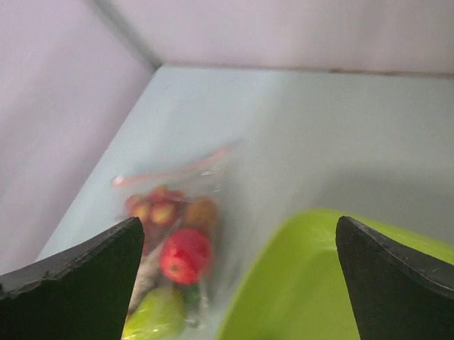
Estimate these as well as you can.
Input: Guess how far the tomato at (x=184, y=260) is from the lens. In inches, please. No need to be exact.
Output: approx. 18 in
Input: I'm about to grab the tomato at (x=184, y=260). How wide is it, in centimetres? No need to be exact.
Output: approx. 7 cm
